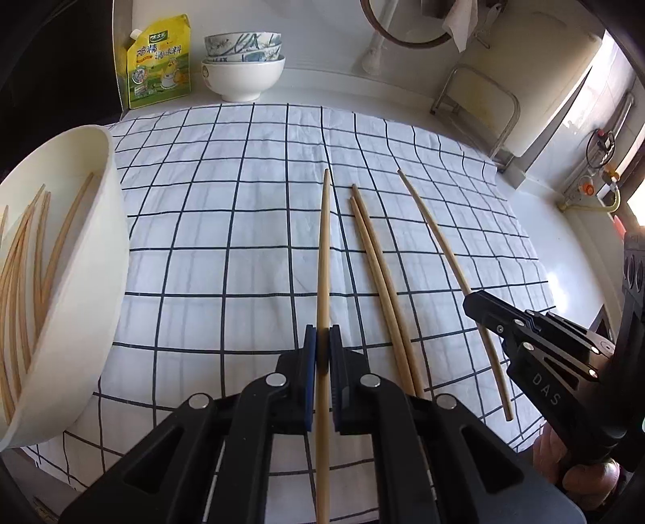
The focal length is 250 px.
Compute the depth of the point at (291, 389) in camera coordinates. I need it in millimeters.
About 76 mm

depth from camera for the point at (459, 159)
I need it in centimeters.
About 32.9 cm

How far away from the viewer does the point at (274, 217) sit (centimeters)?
About 19.9 cm

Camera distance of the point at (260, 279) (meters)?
About 0.170 m

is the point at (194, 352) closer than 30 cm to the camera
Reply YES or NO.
YES

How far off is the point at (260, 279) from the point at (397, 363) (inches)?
About 4.4 in

